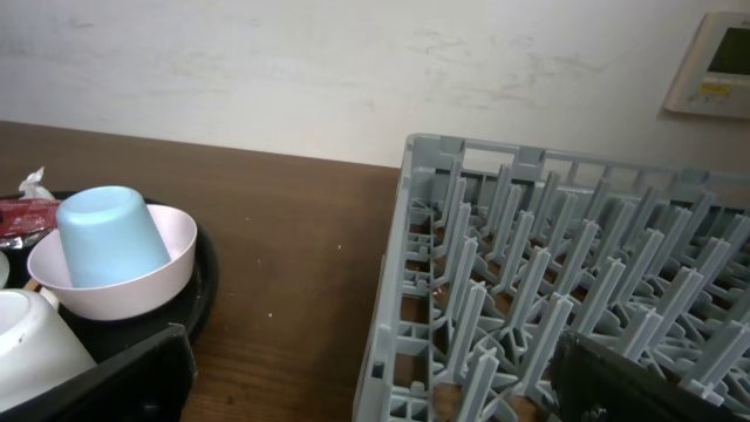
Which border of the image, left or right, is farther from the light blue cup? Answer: right
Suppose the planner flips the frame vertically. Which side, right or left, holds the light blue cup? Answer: left
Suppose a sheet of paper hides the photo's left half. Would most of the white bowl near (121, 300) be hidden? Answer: yes
